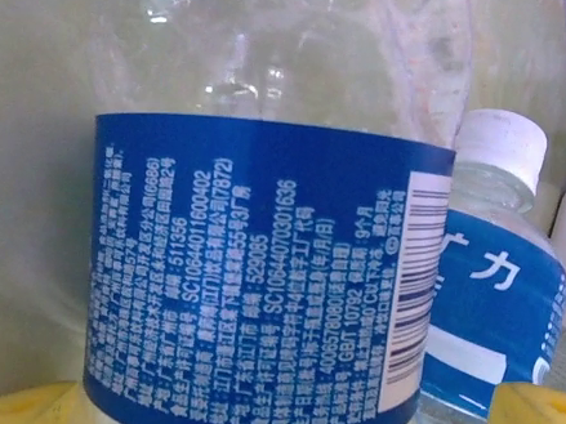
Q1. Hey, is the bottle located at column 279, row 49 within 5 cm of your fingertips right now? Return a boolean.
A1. false

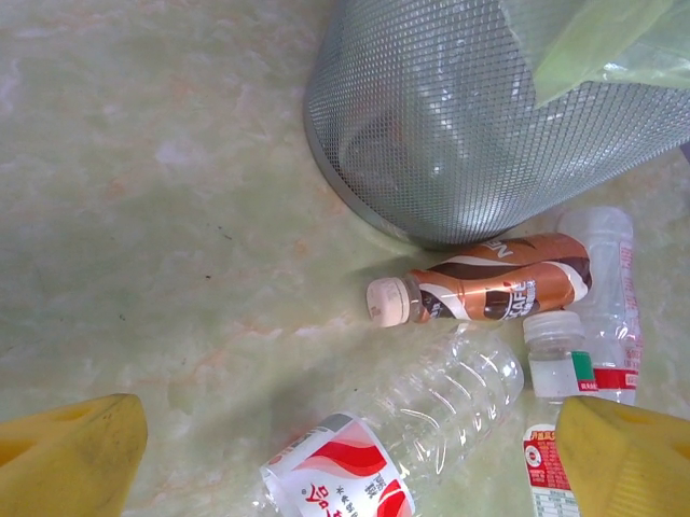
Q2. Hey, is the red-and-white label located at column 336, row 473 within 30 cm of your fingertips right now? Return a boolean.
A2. true

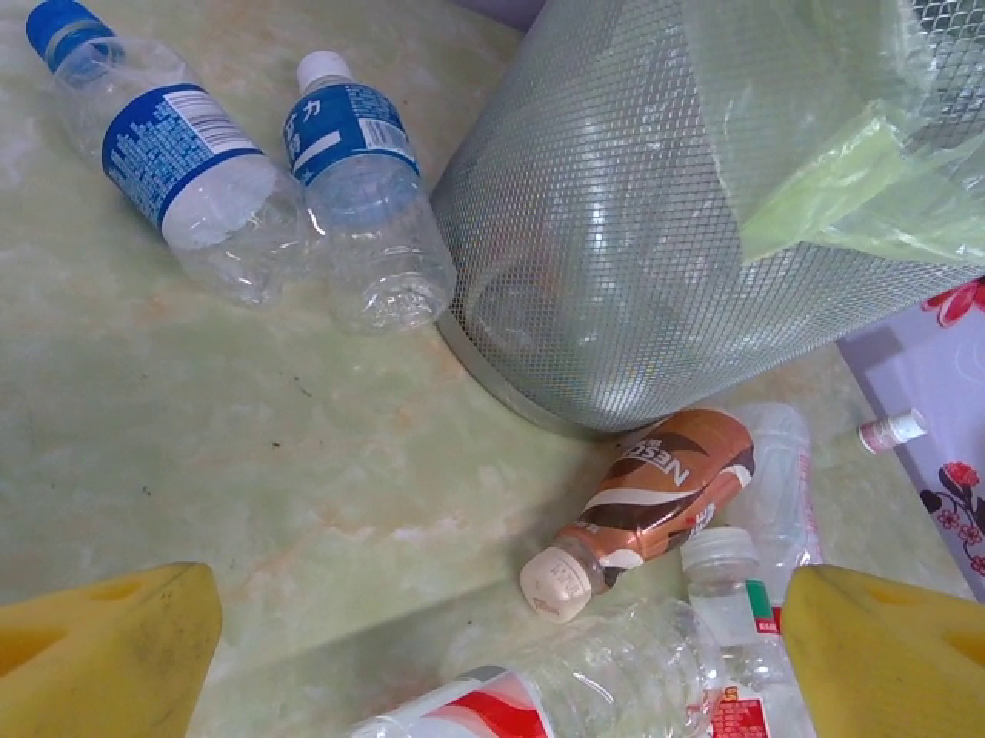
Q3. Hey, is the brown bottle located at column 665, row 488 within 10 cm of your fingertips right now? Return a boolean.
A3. false

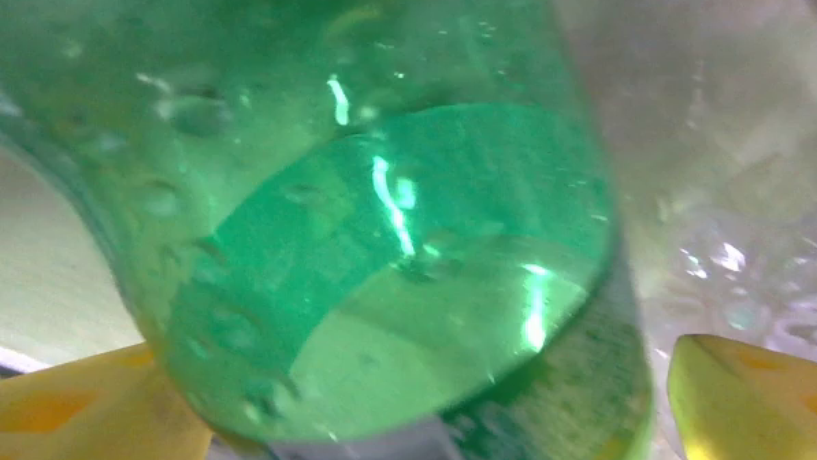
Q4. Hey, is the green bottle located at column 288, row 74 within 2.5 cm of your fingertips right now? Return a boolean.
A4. false

